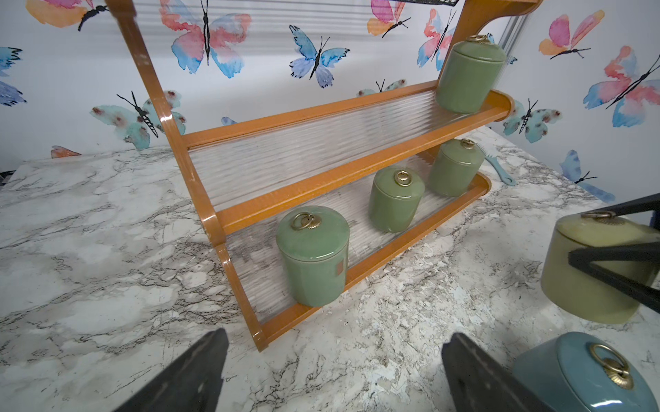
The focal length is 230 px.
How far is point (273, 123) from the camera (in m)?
0.292
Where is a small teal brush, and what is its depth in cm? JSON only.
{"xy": [491, 156], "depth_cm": 59.7}
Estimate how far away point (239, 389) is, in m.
0.239
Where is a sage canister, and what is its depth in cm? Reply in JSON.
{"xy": [475, 60], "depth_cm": 31.2}
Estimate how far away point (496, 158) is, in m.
0.592
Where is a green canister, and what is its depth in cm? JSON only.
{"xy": [312, 230], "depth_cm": 23.7}
